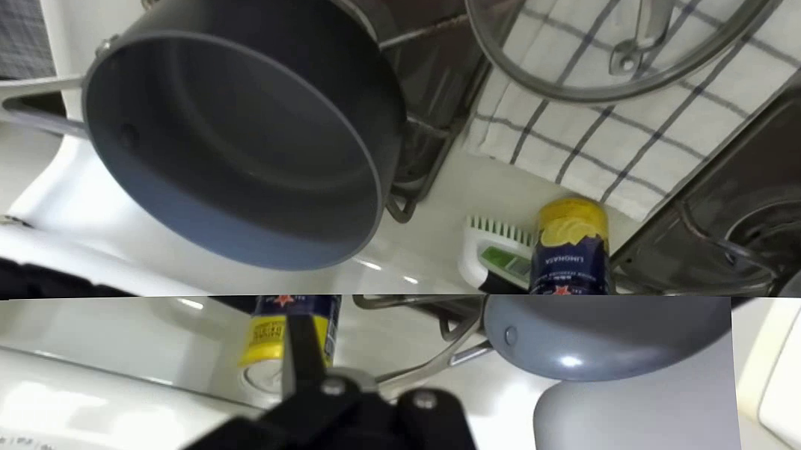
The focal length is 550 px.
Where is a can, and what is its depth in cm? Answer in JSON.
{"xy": [569, 256], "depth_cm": 40.3}
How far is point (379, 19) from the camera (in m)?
0.329
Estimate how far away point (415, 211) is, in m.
0.463
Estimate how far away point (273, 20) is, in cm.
27.2
